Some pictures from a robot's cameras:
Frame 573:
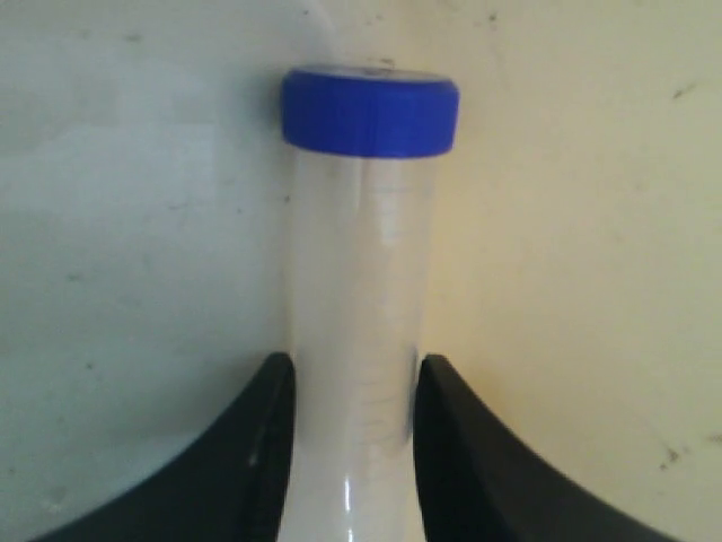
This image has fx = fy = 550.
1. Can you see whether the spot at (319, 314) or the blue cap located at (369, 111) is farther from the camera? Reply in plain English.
I'd go with the spot at (319, 314).
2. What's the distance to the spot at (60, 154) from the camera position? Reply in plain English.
Roughly 88 millimeters from the viewpoint.
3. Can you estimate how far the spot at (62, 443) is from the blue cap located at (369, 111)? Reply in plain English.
I'd say 78 millimeters.
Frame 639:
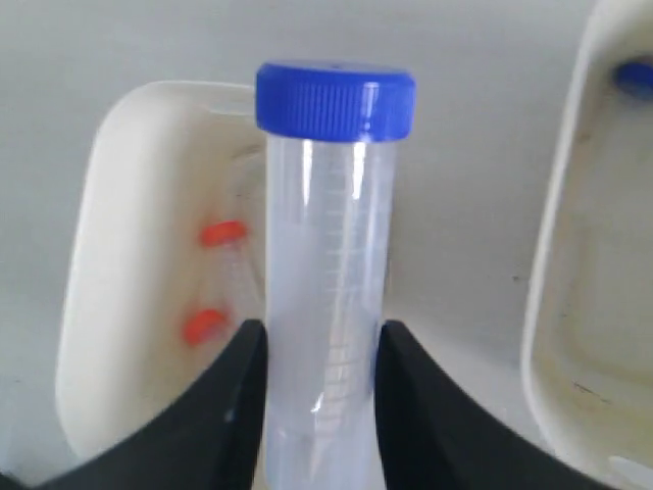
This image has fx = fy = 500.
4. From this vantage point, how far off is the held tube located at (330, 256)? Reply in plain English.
It's about 121 millimeters away.
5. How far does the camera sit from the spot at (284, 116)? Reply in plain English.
Depth: 101 millimeters.
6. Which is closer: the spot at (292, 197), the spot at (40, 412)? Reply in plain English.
The spot at (292, 197).
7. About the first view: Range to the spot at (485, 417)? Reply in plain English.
It's about 91 millimeters away.
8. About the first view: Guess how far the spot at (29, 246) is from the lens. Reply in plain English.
Looks like 89 millimeters.
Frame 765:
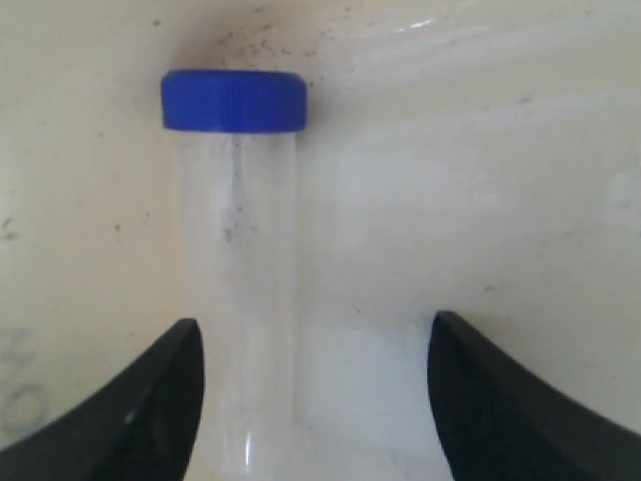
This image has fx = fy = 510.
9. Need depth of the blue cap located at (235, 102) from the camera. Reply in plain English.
Maybe 104 millimeters.
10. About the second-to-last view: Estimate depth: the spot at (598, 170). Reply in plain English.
Somewhere near 340 millimeters.
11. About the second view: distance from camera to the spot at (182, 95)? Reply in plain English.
The spot at (182, 95) sits about 321 millimeters away.
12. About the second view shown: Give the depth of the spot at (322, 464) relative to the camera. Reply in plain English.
Close to 135 millimeters.
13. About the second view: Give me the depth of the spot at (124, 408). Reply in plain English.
Around 354 millimeters.
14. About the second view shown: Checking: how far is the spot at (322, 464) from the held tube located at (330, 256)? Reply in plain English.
58 millimeters or so.
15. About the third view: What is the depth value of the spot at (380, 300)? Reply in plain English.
Roughly 128 millimeters.
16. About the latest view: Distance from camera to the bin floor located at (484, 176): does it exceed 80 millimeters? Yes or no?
yes
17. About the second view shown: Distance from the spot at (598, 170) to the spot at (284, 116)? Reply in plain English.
I'd say 306 millimeters.
